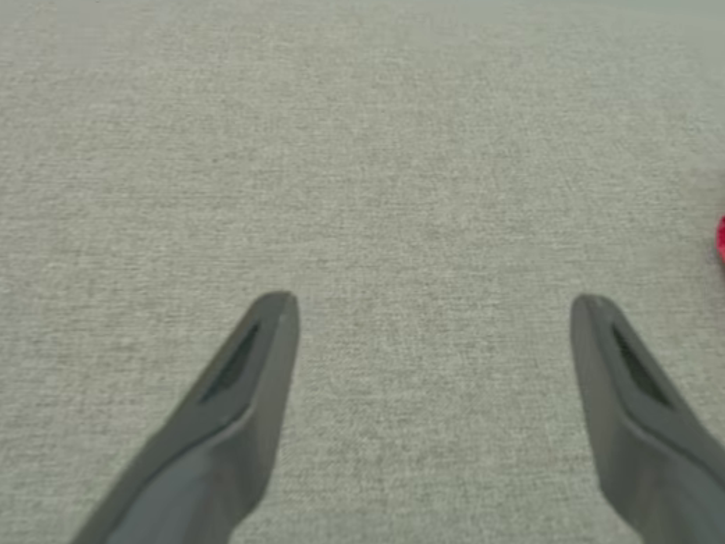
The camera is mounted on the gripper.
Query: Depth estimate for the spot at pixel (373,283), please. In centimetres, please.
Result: 20.8
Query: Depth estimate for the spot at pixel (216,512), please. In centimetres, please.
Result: 7.7
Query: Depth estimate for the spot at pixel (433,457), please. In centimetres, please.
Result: 16.9
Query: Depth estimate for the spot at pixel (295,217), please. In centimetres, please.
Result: 22.8
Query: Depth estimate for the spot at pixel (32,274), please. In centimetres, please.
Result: 20.5
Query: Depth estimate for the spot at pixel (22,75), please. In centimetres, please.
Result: 28.8
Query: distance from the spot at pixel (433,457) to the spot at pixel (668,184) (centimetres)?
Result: 15.2
